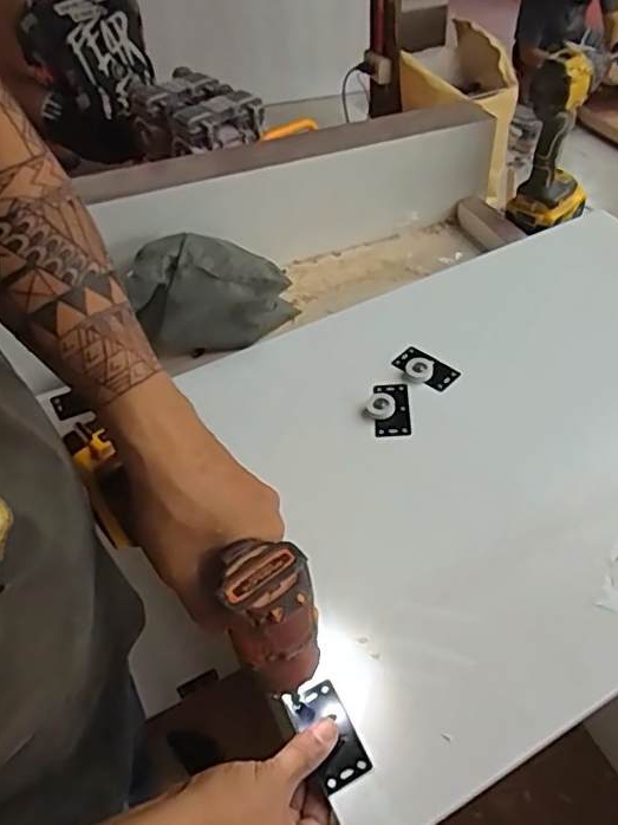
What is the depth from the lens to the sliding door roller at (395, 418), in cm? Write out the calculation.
Edge pixels: (389, 384), (389, 437)
Physical span parallel to the image plane ≈ 5.6 cm
Apparent span = 437 - 384 = 53 px
Focal length ≈ 670 px
Depth = focal length * physical span / apparent span = 670 * 5.6 / 53 = 70.8 cm
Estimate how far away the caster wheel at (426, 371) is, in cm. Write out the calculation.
Edge pixels: (396, 356), (449, 386)
Physical span parallel to the image plane ≈ 6.8 cm
Apparent span = sqrt((449 - 396)^2 + (386 - 356)^2) = 61 px
Depth = focal length * physical span / apparent span = 670 * 6.8 / 61 = 74.7 cm
